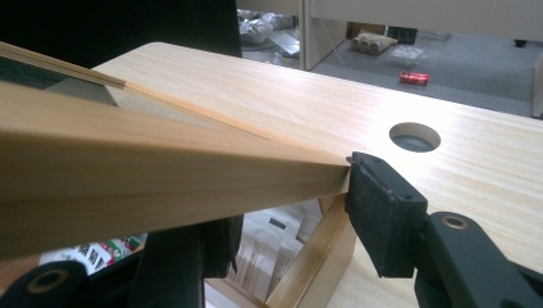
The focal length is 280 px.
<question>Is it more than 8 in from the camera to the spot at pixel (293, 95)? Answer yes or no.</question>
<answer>Yes</answer>
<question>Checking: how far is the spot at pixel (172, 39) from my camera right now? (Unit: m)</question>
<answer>The camera is 1.094 m from the spot at pixel (172, 39).</answer>
